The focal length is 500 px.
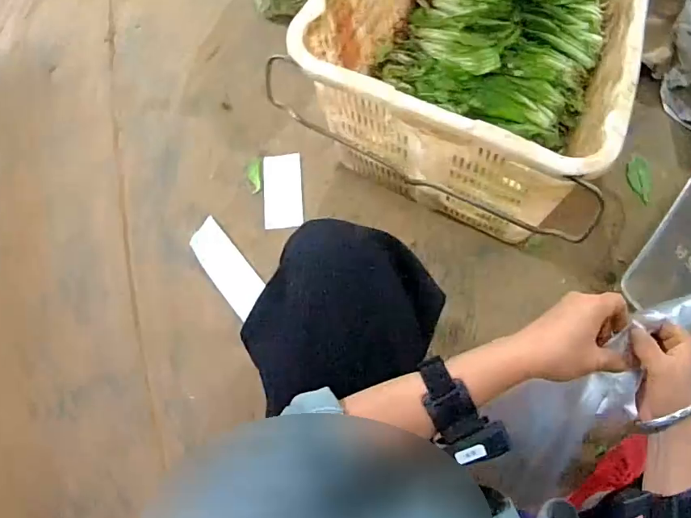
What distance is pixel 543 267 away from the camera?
0.860m

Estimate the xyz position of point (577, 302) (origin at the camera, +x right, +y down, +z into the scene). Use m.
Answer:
(0.191, 0.041, 0.377)

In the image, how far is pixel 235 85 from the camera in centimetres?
105.0

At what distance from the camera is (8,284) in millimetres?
926

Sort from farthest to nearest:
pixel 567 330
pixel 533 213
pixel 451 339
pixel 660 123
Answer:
pixel 660 123, pixel 451 339, pixel 533 213, pixel 567 330

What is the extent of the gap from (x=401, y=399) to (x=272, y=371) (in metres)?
0.141

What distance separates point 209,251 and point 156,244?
0.118m

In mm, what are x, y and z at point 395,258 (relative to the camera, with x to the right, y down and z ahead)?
(49, 0, 485)

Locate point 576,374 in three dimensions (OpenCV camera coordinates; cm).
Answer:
(19.4, 10.2, 37.8)

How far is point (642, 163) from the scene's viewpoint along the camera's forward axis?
2.957ft

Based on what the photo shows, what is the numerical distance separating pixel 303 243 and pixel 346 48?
1.567ft

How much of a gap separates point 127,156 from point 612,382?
99.9 centimetres

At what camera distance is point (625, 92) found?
55.5 centimetres

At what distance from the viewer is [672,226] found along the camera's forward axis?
2.557 feet

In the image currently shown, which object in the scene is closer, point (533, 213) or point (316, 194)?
point (533, 213)

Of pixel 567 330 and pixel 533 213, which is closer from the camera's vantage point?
pixel 567 330

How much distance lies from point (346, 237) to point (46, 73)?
1.158m

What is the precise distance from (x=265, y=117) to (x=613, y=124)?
703mm

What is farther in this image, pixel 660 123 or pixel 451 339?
pixel 660 123

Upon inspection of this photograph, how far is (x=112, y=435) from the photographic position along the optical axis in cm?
81.5

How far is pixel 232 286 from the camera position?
0.877 meters

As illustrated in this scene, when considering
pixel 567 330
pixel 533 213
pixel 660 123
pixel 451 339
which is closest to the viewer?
pixel 567 330

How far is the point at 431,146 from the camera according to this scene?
0.672m
